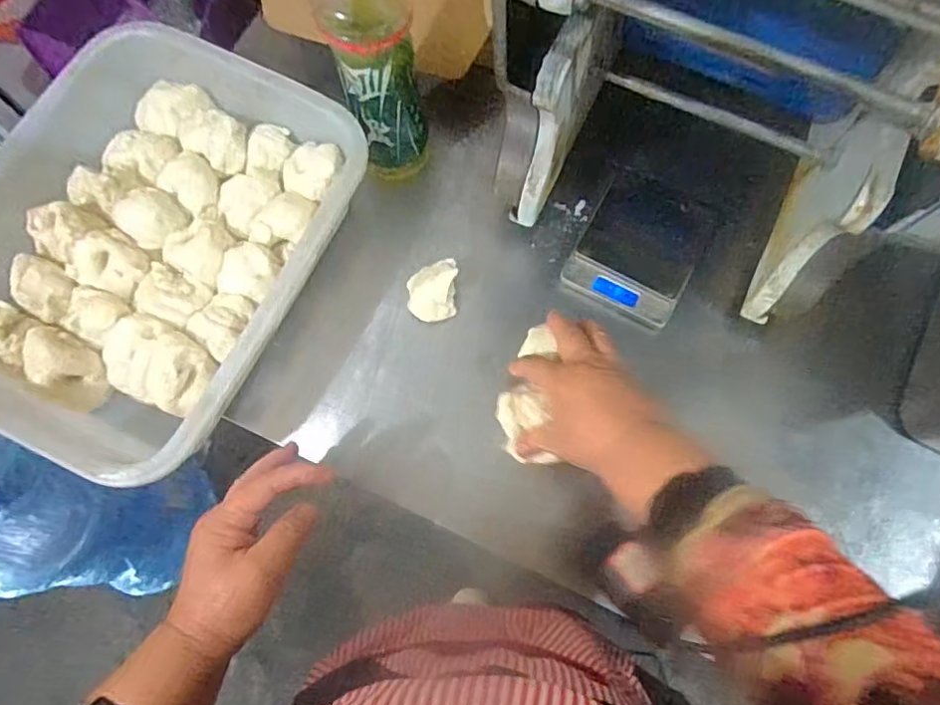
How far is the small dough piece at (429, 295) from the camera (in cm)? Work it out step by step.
Endpoints: (433, 263), (433, 323)
Actual span ≈ 5.4 cm
Apparent span = 323 - 263 = 60 px
Focal length ≈ 570 px
Depth = focal length · actual span / apparent span = 570 · 5.4 / 60 = 51.3 cm
